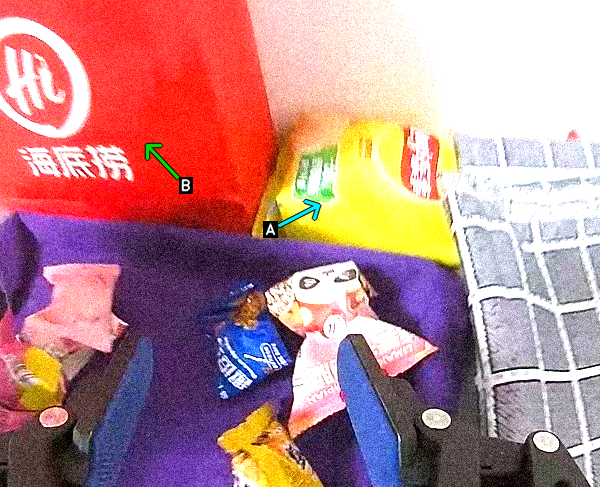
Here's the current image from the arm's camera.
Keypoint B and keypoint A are 11 cm apart.
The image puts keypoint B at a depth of 20 cm.
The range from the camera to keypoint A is 25 cm.
